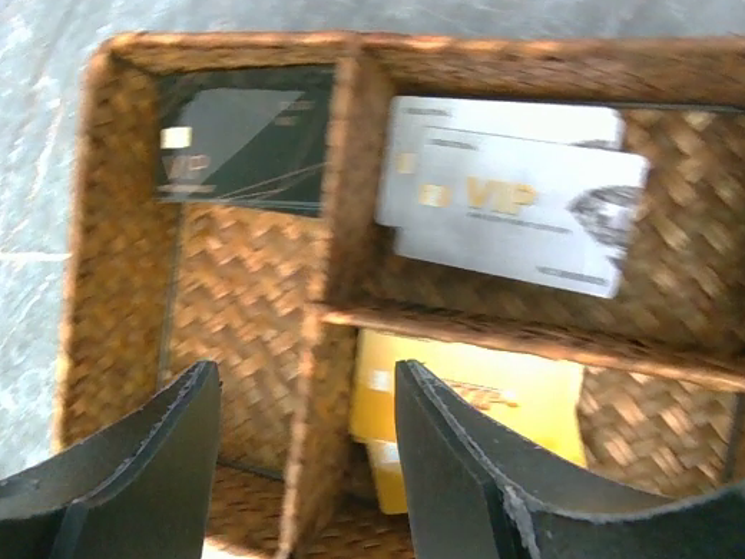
- In this image, is the card at pixel (523, 202) narrower than 23 millimeters? Yes or no?
- No.
- How long is the card at pixel (523, 202) please? No need to be exact.
- 81 millimeters.
- Give me the depth of the card at pixel (523, 202). No need to be exact.
- 241 millimeters.
